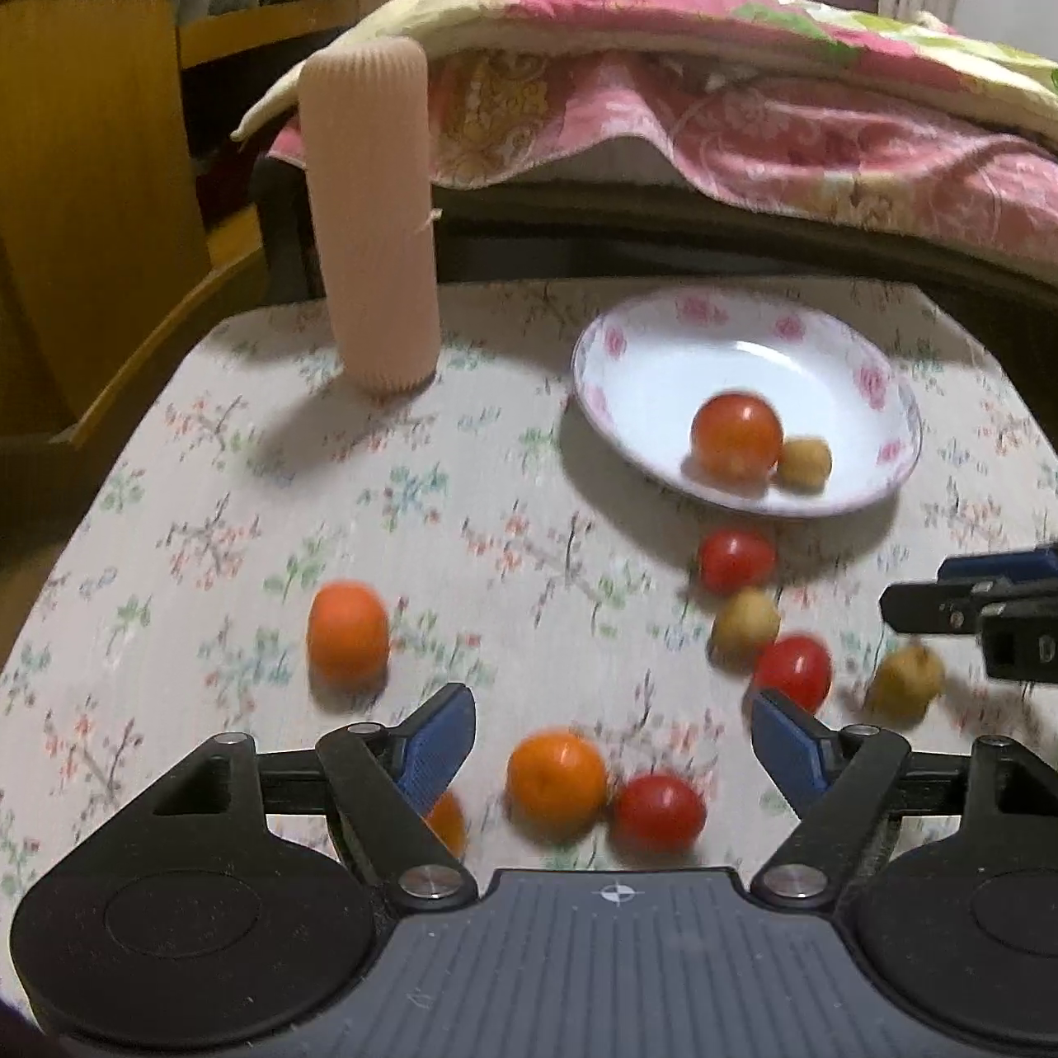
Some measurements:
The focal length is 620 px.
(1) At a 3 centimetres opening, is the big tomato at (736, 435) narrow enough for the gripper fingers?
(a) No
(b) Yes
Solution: a
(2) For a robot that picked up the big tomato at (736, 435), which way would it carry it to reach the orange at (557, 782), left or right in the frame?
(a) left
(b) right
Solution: a
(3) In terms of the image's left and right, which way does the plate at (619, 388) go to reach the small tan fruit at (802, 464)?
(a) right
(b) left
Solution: a
